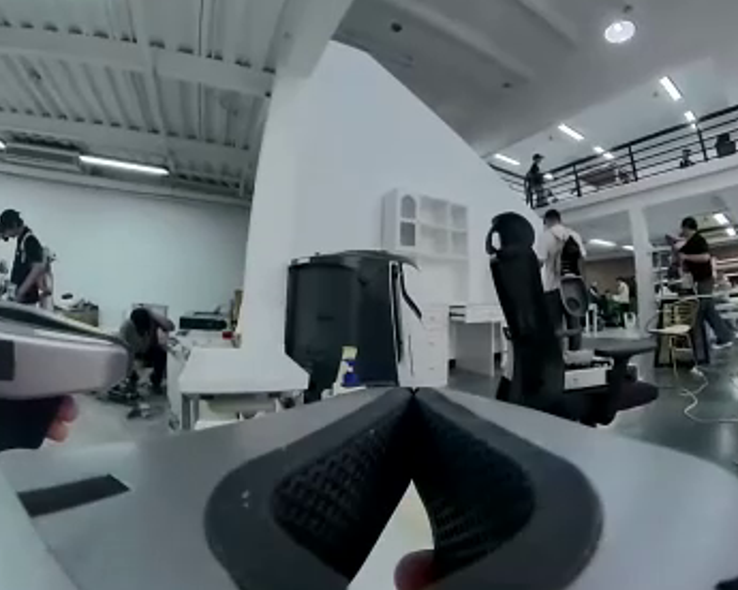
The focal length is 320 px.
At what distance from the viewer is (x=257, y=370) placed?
4.539ft

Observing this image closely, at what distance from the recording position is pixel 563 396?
1022 millimetres

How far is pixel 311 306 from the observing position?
185.6 cm

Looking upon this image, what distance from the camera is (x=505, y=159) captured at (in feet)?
26.666

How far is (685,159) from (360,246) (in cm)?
589.7

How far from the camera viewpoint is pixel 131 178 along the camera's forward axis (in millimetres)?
4392

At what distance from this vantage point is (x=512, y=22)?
4.479m

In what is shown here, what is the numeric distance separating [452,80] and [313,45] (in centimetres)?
639.7

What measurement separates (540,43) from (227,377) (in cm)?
773.8

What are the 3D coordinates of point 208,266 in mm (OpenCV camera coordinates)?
(-2536, -390, 4939)

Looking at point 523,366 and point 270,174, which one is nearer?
point 523,366

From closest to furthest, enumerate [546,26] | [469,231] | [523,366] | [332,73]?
1. [523,366]
2. [332,73]
3. [469,231]
4. [546,26]

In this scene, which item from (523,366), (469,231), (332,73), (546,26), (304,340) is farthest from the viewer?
(546,26)

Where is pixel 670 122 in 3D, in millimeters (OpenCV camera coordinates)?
(7290, -3900, 5080)

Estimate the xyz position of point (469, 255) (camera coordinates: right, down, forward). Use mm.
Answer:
(1185, -450, 3677)

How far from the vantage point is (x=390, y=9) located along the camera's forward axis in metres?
4.595

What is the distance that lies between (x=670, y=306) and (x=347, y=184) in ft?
12.001

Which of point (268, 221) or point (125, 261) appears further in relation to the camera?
point (125, 261)

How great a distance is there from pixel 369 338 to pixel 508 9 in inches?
256.47

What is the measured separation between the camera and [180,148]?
12.244 feet

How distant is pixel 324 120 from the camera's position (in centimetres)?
299.4

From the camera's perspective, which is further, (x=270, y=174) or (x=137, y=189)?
(x=137, y=189)

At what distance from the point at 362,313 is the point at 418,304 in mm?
401
